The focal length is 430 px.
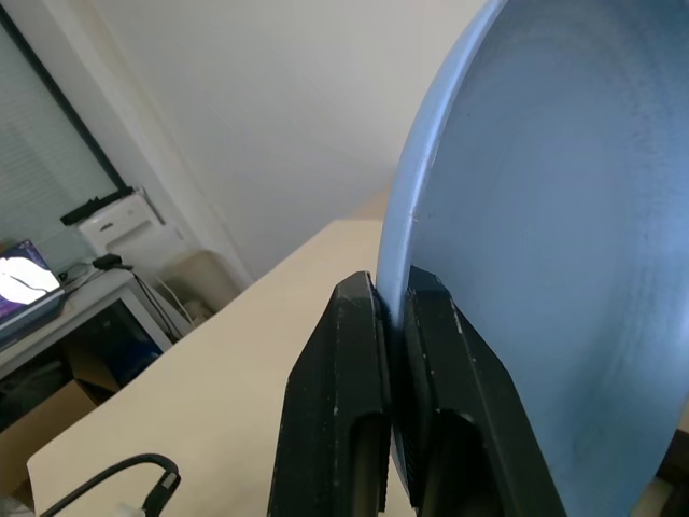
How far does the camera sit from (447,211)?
10.5cm

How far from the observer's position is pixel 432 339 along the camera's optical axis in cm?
6.7

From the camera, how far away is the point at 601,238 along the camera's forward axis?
168mm

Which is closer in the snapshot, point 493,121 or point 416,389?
point 416,389

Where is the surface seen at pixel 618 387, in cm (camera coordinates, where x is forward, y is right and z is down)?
(17.5, 11.6, 5.4)

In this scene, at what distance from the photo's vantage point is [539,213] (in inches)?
5.29

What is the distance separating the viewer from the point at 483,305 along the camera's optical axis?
0.12 meters

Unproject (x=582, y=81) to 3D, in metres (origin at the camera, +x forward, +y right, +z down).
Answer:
(0.132, 0.077, -0.056)

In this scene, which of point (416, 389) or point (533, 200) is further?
point (533, 200)

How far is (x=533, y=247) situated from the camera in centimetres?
13.6

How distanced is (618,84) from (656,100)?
25 millimetres

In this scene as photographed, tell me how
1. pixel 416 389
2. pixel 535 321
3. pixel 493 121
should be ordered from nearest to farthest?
1. pixel 416 389
2. pixel 493 121
3. pixel 535 321

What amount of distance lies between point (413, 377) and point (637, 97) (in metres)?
0.15

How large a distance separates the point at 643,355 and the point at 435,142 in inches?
6.48

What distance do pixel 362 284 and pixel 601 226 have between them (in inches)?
5.20

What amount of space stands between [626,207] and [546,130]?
0.242 ft

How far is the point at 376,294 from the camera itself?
0.08 meters

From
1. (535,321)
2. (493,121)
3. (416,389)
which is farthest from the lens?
(535,321)

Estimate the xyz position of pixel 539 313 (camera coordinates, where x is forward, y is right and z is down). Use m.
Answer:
(0.150, 0.071, 0.020)

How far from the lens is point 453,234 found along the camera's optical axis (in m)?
0.11

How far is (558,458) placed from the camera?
0.508 feet

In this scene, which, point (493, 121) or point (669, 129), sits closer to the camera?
point (493, 121)

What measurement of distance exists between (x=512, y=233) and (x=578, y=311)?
2.61 inches
